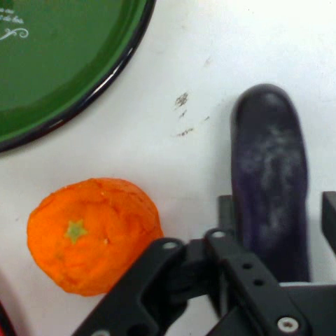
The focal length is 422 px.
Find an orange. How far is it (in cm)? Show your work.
Pixel: (91, 235)
Edge pixels: (46, 275), (135, 185)
Span in pixels = sqrt((135 - 46)^2 + (275 - 185)^2) = 127 px
Real span: about 6.1 cm
Depth = focal length * real span / span in pixels = 422 * 6.1 / 127 = 20.3 cm
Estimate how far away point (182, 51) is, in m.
0.259
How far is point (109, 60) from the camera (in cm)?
23.1
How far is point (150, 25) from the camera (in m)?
0.263
